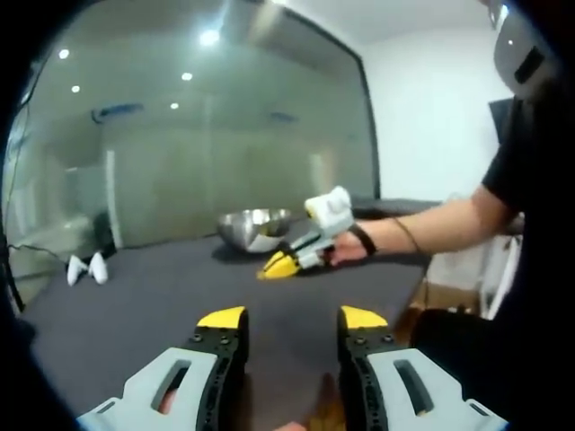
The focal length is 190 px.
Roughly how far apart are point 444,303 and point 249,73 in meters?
2.04

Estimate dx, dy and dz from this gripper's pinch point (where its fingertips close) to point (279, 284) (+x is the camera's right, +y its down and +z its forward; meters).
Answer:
(-0.019, 0.060, 0.183)

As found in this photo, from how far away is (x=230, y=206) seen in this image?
2.673 feet

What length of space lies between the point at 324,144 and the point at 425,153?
894 millimetres

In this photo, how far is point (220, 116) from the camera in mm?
722

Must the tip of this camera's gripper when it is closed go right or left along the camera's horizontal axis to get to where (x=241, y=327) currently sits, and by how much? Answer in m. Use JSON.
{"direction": "left", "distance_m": 0.025}

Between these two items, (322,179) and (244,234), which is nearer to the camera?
(244,234)

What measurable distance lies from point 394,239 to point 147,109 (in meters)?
0.92

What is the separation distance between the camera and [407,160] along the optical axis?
136.9cm

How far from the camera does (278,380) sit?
0.12m

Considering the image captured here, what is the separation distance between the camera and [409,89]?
114.3 cm

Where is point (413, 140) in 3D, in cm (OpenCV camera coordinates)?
(102.0, -65.9, 127.4)

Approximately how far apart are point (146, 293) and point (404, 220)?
0.51 metres

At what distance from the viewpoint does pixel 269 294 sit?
0.28 metres

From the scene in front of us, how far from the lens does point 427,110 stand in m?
1.09

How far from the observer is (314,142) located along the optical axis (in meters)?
1.09

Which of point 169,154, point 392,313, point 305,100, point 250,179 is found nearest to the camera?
point 392,313

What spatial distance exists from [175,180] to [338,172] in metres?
1.00

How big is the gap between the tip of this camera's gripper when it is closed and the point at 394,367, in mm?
88

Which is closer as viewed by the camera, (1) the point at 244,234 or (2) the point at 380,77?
(1) the point at 244,234

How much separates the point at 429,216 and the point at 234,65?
40.87 inches

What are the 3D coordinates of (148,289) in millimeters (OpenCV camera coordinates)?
(-273, 134, 265)

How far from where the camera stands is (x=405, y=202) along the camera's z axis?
124.3 cm

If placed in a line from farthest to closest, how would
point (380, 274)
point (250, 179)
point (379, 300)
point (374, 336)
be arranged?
point (250, 179) > point (380, 274) > point (379, 300) > point (374, 336)

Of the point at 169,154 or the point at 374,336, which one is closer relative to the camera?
the point at 374,336

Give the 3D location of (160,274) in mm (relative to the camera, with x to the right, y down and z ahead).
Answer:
(-293, 123, 334)

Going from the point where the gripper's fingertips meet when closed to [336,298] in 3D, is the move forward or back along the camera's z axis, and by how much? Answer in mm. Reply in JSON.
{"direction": "forward", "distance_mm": 129}
